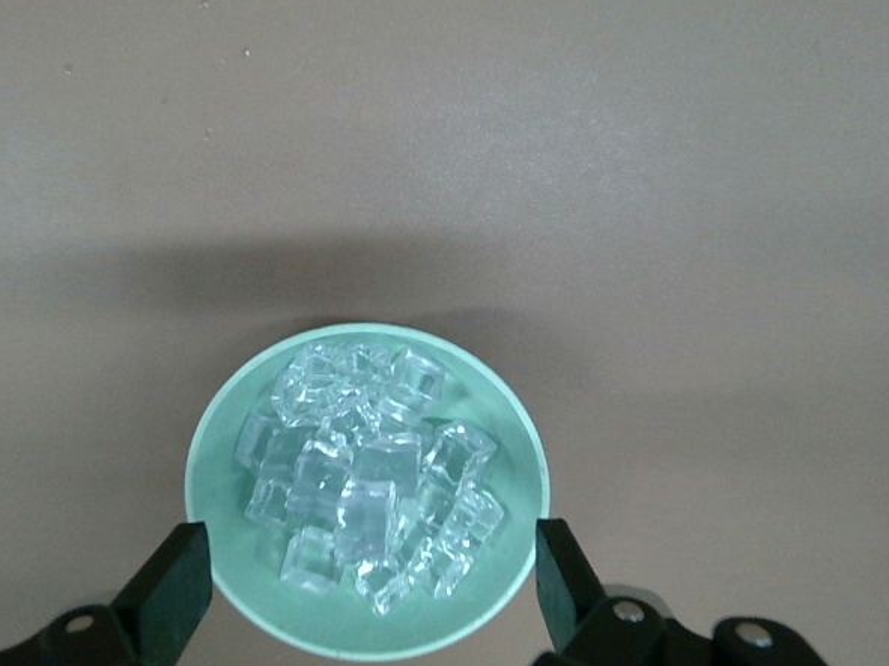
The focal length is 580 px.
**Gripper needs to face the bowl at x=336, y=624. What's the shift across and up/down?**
Jog 1.9 cm to the left and 7.3 cm down.

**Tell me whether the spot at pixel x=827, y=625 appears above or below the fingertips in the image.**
The spot at pixel x=827, y=625 appears below the fingertips in the image.

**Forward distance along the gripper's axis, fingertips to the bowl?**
Close to 6.7 cm.

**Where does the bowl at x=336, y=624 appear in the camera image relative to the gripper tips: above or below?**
In the camera image, the bowl at x=336, y=624 is below the gripper tips.

